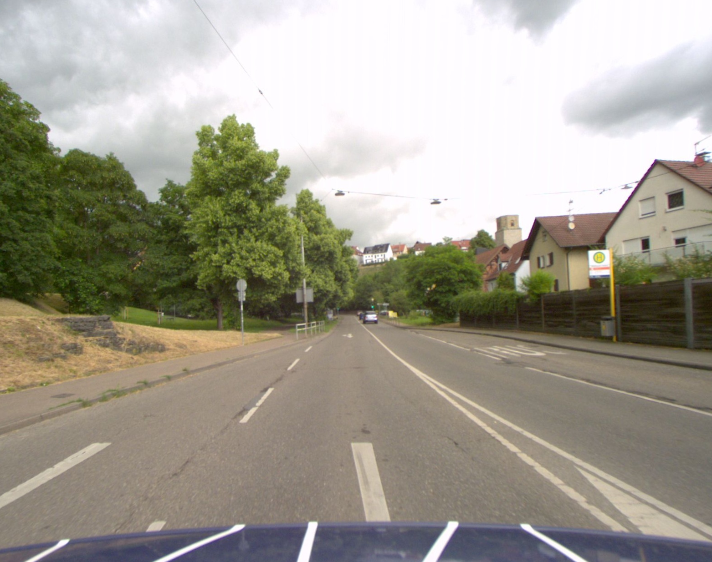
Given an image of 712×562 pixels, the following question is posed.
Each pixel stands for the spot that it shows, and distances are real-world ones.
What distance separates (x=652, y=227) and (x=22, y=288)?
44533 millimetres

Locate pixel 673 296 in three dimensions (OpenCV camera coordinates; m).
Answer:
(9.54, 0.54, 13.77)

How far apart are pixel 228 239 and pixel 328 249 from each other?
16.4 meters

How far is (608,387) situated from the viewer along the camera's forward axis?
9.58 meters

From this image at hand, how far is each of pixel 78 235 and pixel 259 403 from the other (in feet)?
123

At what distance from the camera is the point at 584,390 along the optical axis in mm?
9362

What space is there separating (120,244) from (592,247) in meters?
42.9

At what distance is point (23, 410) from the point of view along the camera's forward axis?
6639 mm

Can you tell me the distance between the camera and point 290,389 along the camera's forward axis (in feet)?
30.0

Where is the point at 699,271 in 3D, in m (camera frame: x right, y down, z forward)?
(10.34, -0.21, 13.95)

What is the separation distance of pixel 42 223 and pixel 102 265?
531 inches

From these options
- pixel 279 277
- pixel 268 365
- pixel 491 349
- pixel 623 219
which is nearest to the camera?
pixel 268 365

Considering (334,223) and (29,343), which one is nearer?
(29,343)

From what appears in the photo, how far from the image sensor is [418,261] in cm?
3803

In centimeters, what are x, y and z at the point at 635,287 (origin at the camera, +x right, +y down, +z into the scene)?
(999, 32, 1624)

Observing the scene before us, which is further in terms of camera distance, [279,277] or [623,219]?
[623,219]

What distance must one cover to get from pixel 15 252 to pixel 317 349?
21343 millimetres

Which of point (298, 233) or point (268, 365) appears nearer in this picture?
point (268, 365)

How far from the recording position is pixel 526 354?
16.0 metres

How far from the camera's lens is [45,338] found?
10217mm

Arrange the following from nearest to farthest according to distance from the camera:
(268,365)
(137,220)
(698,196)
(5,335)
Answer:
(5,335) → (268,365) → (698,196) → (137,220)

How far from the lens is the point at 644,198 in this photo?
3211 cm

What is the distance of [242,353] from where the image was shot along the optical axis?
16.7 meters
